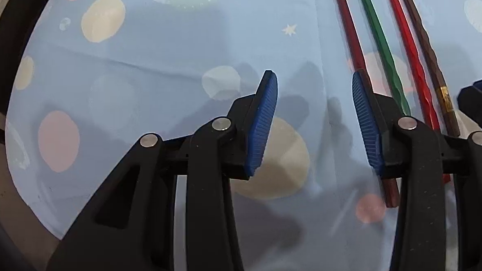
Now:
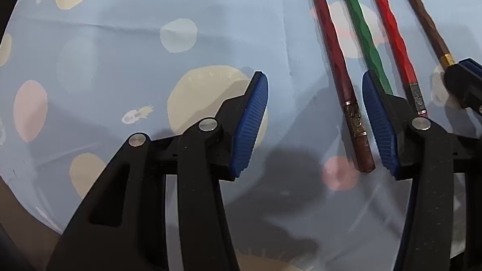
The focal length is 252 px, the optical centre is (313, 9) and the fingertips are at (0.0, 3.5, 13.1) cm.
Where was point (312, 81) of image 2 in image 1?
[347, 129]
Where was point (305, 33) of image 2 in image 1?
[342, 85]
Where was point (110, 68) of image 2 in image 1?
[149, 110]
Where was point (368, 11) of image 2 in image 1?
[399, 61]
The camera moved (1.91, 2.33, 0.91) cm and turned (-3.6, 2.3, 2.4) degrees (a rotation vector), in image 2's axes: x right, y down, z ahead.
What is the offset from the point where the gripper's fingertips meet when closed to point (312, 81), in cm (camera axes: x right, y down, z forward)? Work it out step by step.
Match in image 1: (347, 129)
Lens distortion: too large to triangulate
Depth by eye ≈ 13.4 cm
Right of the camera = (x − centre x) × depth ÷ focal length = (312 − 313) × 13.4 ÷ 252 = -0.1 cm
Down from the camera = (y − centre y) × depth ÷ focal length = (81 − 9) × 13.4 ÷ 252 = 3.8 cm
Offset = (right, down, depth) − fingertips = (-0.1, 3.8, 13.4) − (0.0, 3.5, 13.1) = (-0.1, 0.3, 0.3) cm
If I closed now, would that point be between the fingertips? yes
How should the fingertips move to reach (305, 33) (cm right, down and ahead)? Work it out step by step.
Match in image 1: (342, 85)
Lens distortion: small
Corrected for the turn = (342, 85) rotated by (3.6, -2.3, -2.4) degrees = (334, 67)
Parallax in y = 67 − 33 = 34 px
Pixels from centre = 67 − 9 = 58 px
Depth = (focal length × move down − pixels from centre × move ahead) ÷ parallax = (252 × 2.33 − 58 × 0.91) ÷ 34 = (587.16 − 52.78) ÷ 34 = 534.38 ÷ 34 = 15.7 cm
Right of the camera = (x − centre x) × depth ÷ focal length = (305 − 313) × 15.7 ÷ 252 = -0.5 cm
Down from the camera = (y − centre y) × depth ÷ focal length = (33 − 9) × 15.7 ÷ 252 = 1.5 cm
Offset = (right, down, depth) − fingertips = (-0.5, 1.5, 15.7) − (0.0, 3.5, 13.1) = (-0.5, -2.0, 2.6) cm
If I closed now, would that point be between the fingertips? no
